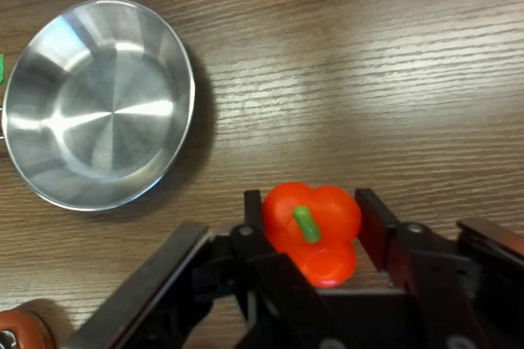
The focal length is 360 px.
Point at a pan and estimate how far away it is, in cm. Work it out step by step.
Position in the image: (96, 110)
Opposite edges: (21, 176), (177, 35)
Apparent size = sqrt((177 - 21)^2 + (176 - 35)^2) = 210 px
Real size: about 13.6 cm
Depth = focal length * real size / apparent size = 360 * 13.6 / 210 = 23.3 cm
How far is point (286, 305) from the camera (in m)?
0.083
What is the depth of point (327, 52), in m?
0.218
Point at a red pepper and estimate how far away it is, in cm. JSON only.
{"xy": [312, 216], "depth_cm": 15.1}
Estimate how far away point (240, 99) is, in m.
0.229
